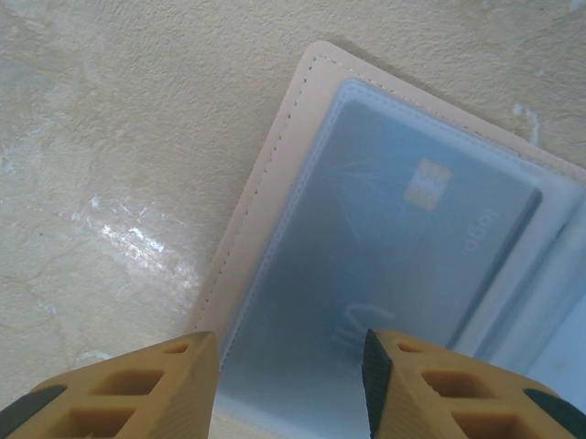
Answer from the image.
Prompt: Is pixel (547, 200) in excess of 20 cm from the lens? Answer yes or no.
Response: no

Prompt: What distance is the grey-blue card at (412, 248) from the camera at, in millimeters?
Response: 91 mm

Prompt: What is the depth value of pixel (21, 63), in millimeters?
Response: 100 mm

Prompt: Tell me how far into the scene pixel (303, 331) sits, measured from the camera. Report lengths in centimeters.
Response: 9.8 cm

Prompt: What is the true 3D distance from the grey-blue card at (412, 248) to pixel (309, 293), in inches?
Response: 1.1 in

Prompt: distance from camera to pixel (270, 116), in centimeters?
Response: 9.6 cm

